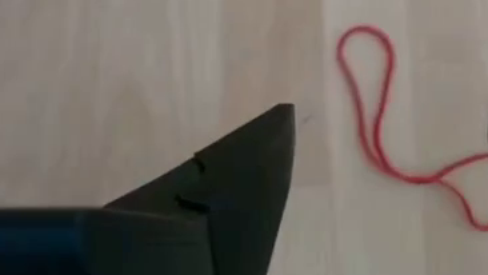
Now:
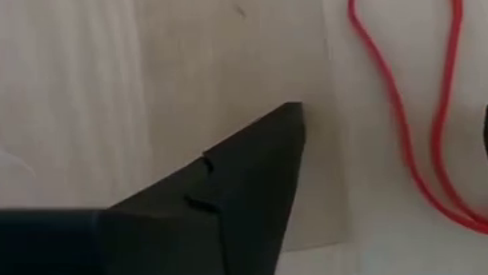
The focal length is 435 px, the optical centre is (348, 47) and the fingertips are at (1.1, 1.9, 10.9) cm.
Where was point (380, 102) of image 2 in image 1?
[351, 106]
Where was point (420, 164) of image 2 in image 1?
[368, 141]
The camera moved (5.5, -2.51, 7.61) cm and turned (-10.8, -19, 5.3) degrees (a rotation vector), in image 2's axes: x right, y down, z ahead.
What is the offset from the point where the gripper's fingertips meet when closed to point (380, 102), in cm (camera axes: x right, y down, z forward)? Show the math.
In image 1: (351, 106)
Lens distortion: small
Corrected for the turn = (351, 106) rotated by (10.8, 19, -5.3) degrees = (503, 16)
Disparity in x = 503 − 380 = 123 px
Pixels from centre = 503 − 348 = 155 px
Depth = (focal length × move right − pixels from centre × move ahead) ÷ disparity = (435 × 5.5 − 155 × 7.61) ÷ 123 = (2392.5 − 1179.55) ÷ 123 = 1212.95 ÷ 123 = 9.9 cm
Right of the camera = (x − centre x) × depth ÷ focal length = (380 − 348) × 9.9 ÷ 435 = 0.7 cm
Down from the camera = (y − centre y) × depth ÷ focal length = (102 − 47) × 9.9 ÷ 435 = 1.3 cm
From the fingertips = (right, down, depth) − fingertips = (0.7, 1.3, 9.9) − (1.1, 1.9, 10.9) = (-0.4, -0.6, -1.0) cm
If I closed now, would that point be between the fingertips? yes
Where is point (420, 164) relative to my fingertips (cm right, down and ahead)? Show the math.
In image 1: (368, 141)
Lens distortion: small
Corrected for the turn = (368, 141) rotated by (10.8, 19, -5.3) degrees = (524, 52)
Disparity in y = 52 − 164 = -112 px
Pixels from centre = 52 − 47 = 5 px
Depth = (focal length × move down − pixels from centre × move ahead) ÷ disparity = (435 × (-2.51) − 5 × 7.61) ÷ (-112) = (-1091.85 − 38.05) ÷ (-112) = -1129.9 ÷ (-112) = 10.1 cm
Right of the camera = (x − centre x) × depth ÷ focal length = (420 − 348) × 10.1 ÷ 435 = 1.7 cm
Down from the camera = (y − centre y) × depth ÷ focal length = (164 − 47) × 10.1 ÷ 435 = 2.7 cm
From the fingertips = (right, down, depth) − fingertips = (1.7, 2.7, 10.1) − (1.1, 1.9, 10.9) = (0.6, 0.8, -0.8) cm
If I closed now, would that point be between the fingertips? yes
